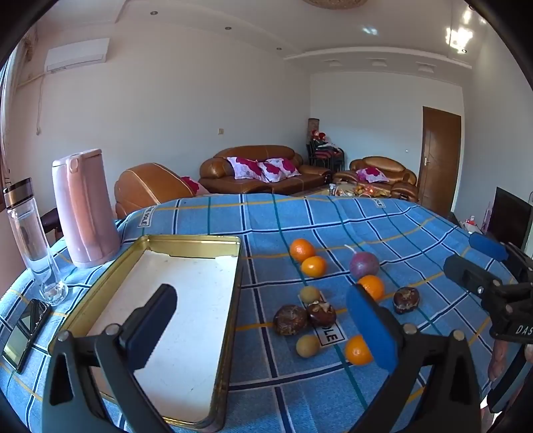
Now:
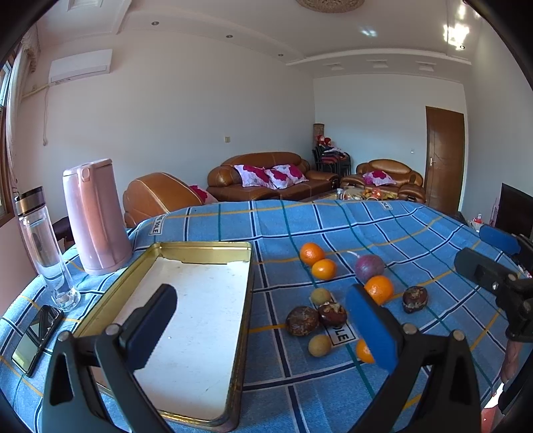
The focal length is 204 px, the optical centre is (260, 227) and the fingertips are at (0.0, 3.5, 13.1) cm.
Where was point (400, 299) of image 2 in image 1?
[391, 299]
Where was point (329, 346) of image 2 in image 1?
[317, 346]
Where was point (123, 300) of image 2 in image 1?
[109, 294]
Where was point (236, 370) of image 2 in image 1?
[221, 371]
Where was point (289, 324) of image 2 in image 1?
[276, 323]
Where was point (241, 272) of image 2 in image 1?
[229, 268]
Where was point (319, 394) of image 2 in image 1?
[306, 395]
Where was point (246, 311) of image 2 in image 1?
[233, 308]
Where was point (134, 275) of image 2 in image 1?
[121, 268]
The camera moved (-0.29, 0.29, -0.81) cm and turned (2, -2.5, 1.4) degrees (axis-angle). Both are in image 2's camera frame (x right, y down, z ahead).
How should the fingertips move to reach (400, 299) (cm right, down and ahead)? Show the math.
In image 1: (391, 299)
Lens distortion: too large to triangulate
Depth ≈ 24.7 cm
Right of the camera ≈ 21.6 cm
Down from the camera ≈ 11.1 cm
Offset = (right, down, depth) − fingertips = (21.6, 11.1, 24.7) − (0.0, 3.5, 13.1) = (21.6, 7.6, 11.6) cm
Would the fingertips close on that exact spot? no
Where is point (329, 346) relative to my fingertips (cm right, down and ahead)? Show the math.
In image 1: (317, 346)
Lens distortion: too large to triangulate
Depth ≈ 18.5 cm
Right of the camera ≈ 7.4 cm
Down from the camera ≈ 12.8 cm
Offset = (right, down, depth) − fingertips = (7.4, 12.8, 18.5) − (0.0, 3.5, 13.1) = (7.4, 9.3, 5.4) cm
Would the fingertips close on that exact spot? no
